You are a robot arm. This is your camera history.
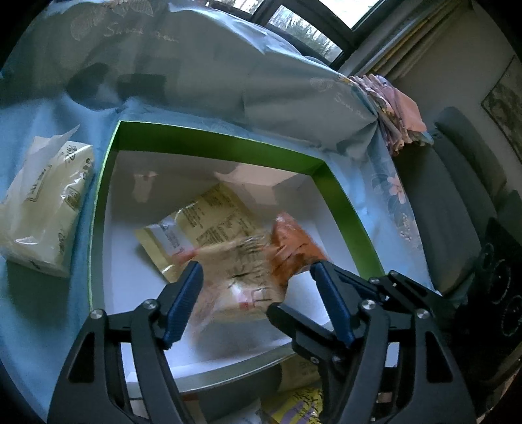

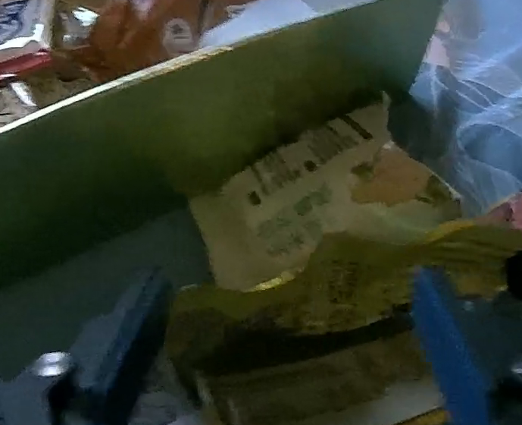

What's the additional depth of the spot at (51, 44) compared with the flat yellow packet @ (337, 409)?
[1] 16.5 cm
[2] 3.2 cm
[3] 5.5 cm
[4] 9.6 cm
3

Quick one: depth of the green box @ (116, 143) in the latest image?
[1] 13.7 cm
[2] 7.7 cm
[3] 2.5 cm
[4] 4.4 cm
1

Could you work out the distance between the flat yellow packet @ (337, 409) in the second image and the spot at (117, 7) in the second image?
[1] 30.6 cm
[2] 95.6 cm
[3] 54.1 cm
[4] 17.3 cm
4

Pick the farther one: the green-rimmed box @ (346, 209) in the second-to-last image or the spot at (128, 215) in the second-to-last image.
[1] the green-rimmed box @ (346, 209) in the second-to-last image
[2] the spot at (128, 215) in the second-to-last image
1

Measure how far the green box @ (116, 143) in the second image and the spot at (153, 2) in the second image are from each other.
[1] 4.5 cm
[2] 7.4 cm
2

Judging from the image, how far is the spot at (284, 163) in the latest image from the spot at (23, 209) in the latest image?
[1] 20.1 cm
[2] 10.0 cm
2

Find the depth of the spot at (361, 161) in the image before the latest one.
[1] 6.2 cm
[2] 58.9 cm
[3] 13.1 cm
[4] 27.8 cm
2

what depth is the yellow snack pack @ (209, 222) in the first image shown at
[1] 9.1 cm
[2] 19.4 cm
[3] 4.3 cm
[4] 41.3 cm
2

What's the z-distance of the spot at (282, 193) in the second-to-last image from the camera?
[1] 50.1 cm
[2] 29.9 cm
2

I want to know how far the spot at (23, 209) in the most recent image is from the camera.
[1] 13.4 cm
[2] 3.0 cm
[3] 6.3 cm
1

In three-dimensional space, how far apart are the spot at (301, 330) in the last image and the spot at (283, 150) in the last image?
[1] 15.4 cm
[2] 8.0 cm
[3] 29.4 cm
2

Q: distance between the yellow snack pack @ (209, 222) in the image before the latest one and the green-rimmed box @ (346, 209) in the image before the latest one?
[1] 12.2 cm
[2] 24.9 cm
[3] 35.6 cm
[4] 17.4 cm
4

